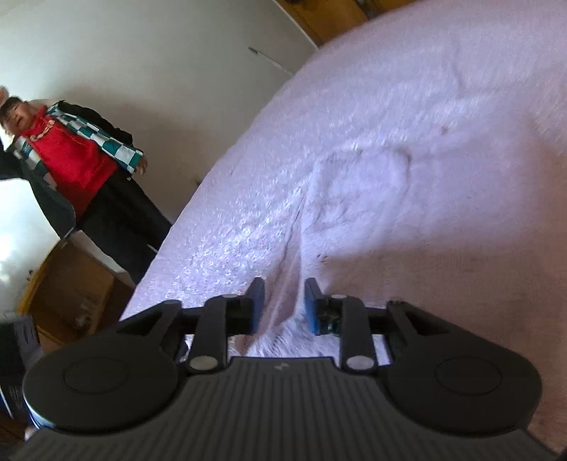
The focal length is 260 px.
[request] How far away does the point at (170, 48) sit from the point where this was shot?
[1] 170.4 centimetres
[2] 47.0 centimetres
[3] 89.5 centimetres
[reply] 1
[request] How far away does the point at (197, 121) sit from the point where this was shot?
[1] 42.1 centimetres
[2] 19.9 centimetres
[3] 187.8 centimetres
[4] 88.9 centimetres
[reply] 3
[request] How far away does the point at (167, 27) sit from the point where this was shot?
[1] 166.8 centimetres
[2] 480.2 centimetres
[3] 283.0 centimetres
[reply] 1
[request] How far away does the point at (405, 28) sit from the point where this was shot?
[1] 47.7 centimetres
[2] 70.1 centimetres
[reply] 2
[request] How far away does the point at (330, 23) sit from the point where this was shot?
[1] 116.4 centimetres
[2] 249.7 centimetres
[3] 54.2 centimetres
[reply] 2
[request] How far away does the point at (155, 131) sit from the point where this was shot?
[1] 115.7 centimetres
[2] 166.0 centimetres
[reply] 2
